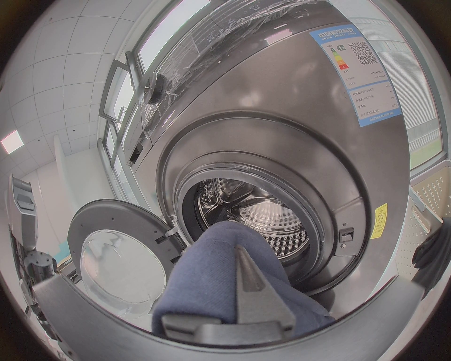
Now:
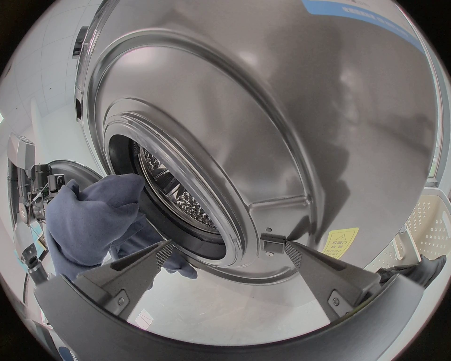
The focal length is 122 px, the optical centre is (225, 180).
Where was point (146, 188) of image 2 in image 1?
[203, 227]
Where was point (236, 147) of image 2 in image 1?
[329, 181]
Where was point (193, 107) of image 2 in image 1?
[307, 164]
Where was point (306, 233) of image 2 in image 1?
[363, 217]
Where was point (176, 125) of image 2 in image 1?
[291, 173]
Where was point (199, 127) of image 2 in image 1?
[309, 173]
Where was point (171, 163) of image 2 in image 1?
[284, 196]
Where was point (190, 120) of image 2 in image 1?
[304, 170]
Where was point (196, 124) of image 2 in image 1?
[307, 172]
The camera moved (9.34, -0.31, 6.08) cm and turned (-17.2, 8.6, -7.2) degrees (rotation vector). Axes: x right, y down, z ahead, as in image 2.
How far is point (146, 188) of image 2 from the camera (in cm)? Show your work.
Same point in image 1: (203, 227)
Lens distortion: too large to triangulate
Depth ≈ 32.2 cm
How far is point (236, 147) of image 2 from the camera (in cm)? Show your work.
Same point in image 1: (329, 181)
Lens distortion: too large to triangulate
Depth ≈ 6.3 cm
